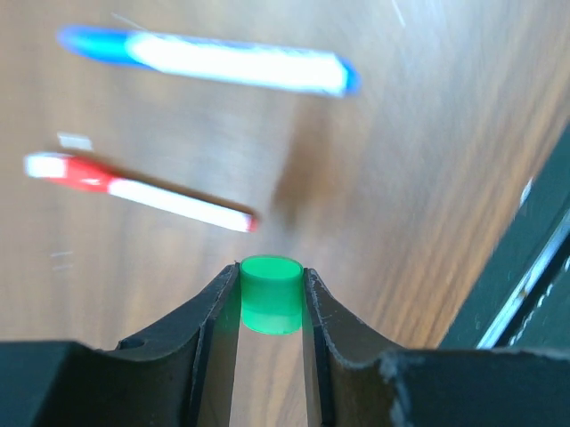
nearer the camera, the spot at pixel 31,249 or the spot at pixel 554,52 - the spot at pixel 554,52
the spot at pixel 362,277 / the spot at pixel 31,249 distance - 203 millimeters
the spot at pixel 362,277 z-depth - 200 millimeters
